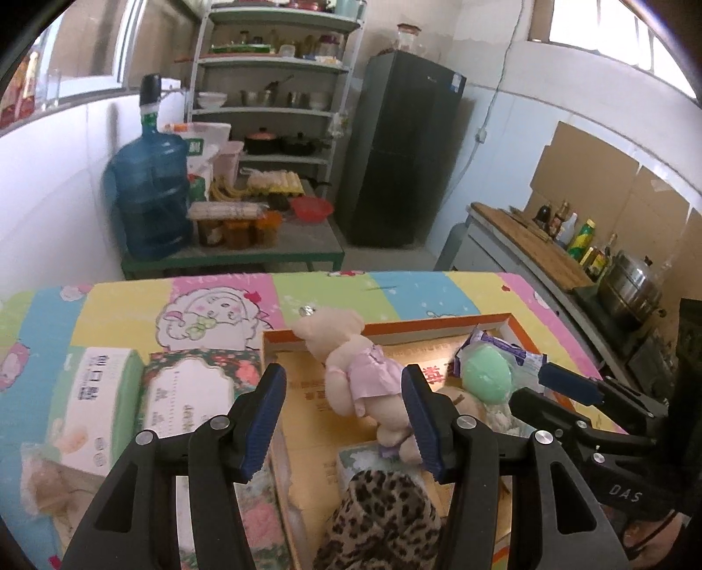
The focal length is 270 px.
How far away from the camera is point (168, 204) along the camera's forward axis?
66.9cm

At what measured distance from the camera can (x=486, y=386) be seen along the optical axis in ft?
0.616

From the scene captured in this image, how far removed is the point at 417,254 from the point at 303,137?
1.276 metres

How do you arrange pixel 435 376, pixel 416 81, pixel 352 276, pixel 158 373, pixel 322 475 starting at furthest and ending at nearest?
pixel 416 81, pixel 352 276, pixel 435 376, pixel 322 475, pixel 158 373

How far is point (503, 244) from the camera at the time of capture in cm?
89.6

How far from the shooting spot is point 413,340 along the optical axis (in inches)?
10.67

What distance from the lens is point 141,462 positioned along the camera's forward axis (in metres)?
0.049

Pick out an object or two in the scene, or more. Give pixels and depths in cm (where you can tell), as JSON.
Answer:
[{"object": "purple-white pack", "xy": [504, 350]}, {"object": "dark fridge", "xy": [404, 149], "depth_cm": 157.8}, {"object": "blue water jug", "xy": [149, 197]}, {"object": "pink dress", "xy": [351, 372], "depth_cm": 17.1}, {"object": "orange-rimmed cardboard box", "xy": [395, 329], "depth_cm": 25.2}]

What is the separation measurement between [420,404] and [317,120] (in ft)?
7.037

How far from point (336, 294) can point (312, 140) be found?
5.636 ft

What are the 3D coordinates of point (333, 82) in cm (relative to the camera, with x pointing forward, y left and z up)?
(153.2, 9.6, 161.4)

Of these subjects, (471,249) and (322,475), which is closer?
(322,475)

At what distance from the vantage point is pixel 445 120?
1.457 m

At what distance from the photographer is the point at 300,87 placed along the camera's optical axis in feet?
4.908

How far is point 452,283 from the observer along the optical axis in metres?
0.386

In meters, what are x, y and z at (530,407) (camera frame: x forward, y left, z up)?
(0.120, -0.105, -0.062)

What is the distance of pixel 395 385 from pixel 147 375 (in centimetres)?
16.4

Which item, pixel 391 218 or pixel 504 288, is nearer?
pixel 504 288
